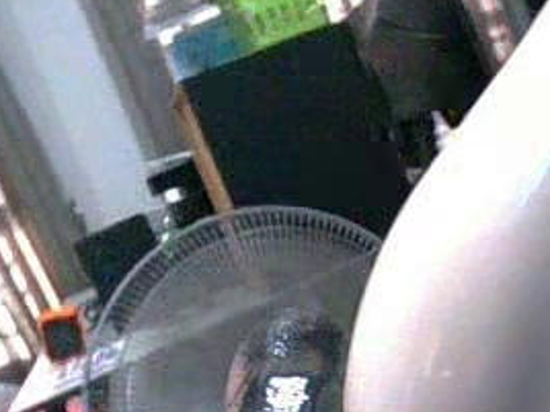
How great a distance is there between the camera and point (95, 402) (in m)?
0.890

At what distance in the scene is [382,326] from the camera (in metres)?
0.067

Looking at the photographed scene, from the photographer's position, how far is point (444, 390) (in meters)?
0.061

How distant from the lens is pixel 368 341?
0.068 m

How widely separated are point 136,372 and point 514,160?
884mm

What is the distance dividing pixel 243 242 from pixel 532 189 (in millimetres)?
905

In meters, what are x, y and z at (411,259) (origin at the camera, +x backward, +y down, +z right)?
(-0.066, 0.004, 0.011)

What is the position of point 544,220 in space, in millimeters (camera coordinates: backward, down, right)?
(-59, 1, 20)

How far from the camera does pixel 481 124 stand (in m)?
0.066

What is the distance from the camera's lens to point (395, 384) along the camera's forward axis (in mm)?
64

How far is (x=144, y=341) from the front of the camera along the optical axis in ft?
3.014

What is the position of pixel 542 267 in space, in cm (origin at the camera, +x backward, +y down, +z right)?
(-5.9, 0.4, 1.9)

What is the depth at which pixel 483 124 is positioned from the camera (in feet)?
0.216

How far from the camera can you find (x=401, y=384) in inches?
2.51
